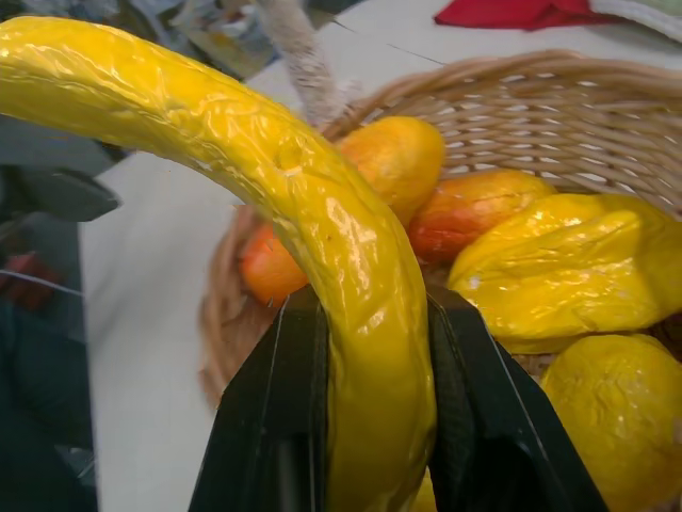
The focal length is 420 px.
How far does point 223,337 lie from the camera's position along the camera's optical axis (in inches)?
6.32

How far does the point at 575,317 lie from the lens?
154 mm

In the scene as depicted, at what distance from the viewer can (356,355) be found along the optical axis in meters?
0.067

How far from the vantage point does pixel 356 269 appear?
0.227 ft

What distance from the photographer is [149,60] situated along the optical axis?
0.083 meters

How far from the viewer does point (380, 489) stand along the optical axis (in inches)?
2.60

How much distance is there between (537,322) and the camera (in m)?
0.157

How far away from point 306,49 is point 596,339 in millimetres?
165

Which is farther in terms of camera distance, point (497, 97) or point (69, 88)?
point (497, 97)

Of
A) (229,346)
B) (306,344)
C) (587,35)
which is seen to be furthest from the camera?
(587,35)

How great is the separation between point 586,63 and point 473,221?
79 millimetres

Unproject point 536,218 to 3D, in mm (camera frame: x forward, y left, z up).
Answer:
(175, -84, 16)

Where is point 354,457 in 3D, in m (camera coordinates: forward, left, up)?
(0.066, -0.003, -0.032)

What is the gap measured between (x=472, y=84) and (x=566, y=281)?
0.104 m

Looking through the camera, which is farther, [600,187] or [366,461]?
[600,187]

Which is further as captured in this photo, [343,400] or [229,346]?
[229,346]

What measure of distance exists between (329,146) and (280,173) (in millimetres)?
13

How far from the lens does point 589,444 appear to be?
0.424ft

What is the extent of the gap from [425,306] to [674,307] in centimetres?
13.3

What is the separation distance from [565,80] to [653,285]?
0.312 ft

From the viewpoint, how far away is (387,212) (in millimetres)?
79

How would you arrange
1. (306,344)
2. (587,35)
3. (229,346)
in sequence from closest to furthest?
(306,344) → (229,346) → (587,35)

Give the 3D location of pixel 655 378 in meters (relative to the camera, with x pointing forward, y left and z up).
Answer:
(0.132, -0.102, -0.039)
